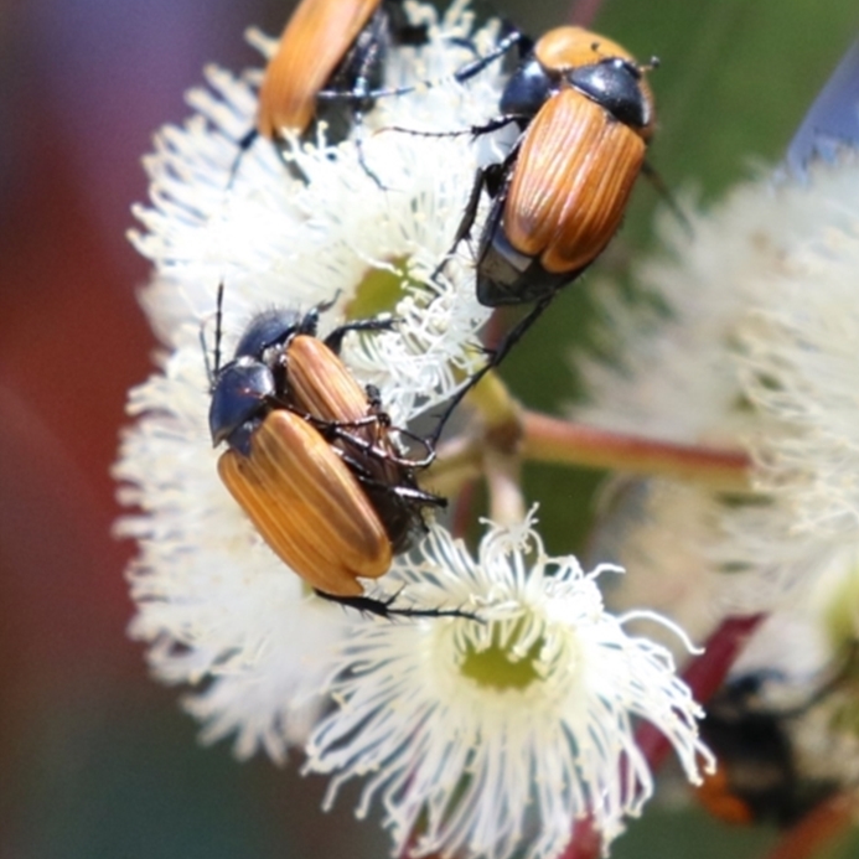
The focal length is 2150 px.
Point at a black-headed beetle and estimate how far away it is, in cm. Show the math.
Location: (314, 456)
Endpoints: (222, 290), (391, 615)
Apparent size = √((391 − 222)² + (615 − 290)²) = 366 px
Actual size ≈ 1.2 cm
Distance from the camera = focal length × actual size ÷ apparent size = 2150 × 1.2 ÷ 366 = 7.0 cm
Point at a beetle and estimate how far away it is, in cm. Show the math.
Location: (558, 171)
Endpoints: (439, 428), (603, 37)
Apparent size = √((603 − 439)² + (428 − 37)²) = 424 px
Actual size ≈ 1.4 cm
Distance from the camera = focal length × actual size ÷ apparent size = 2150 × 1.4 ÷ 424 = 7.1 cm
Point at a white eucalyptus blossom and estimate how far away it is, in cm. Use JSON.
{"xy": [246, 614], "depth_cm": 8.0}
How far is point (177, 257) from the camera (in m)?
0.08
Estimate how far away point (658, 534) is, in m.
0.09
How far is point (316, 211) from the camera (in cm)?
7.7
